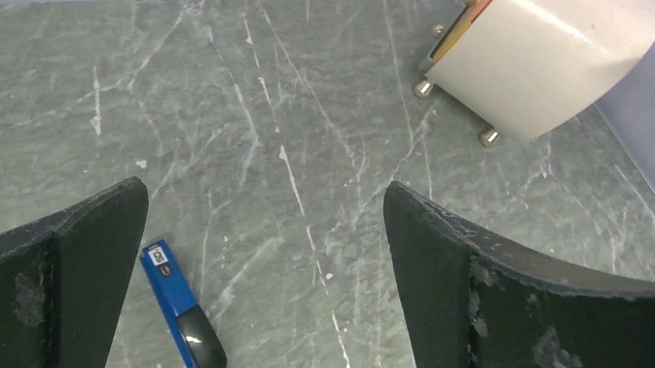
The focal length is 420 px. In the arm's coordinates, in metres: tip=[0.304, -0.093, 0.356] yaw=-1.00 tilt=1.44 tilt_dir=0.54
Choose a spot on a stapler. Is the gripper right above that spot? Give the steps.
Stapler: pixel (177, 292)
Going straight down, the gripper lands at: (200, 314)
Gap right in the image ≈ -0.024 m
Gap up in the image ≈ 0.019 m
Image right, in the arm's axes = (cos(yaw), sin(yaw)) = (cos(-1.00), sin(-1.00)) = (0.540, -0.841)
Image up, in the arm's axes = (-sin(yaw), cos(yaw)) = (0.841, 0.540)
Move = gap right × image right + gap up × image up = -0.024 × (0.540, -0.841) + 0.019 × (0.841, 0.540) = (0.003, 0.030) m
Target = tip + move = (0.304, -0.093) + (0.003, 0.030) = (0.307, -0.063) m
Distance to move = √(0.003² + 0.030²) = 0.030 m
Lined up (within 0.02 m)? 0.030 ≥ 0.02, so no
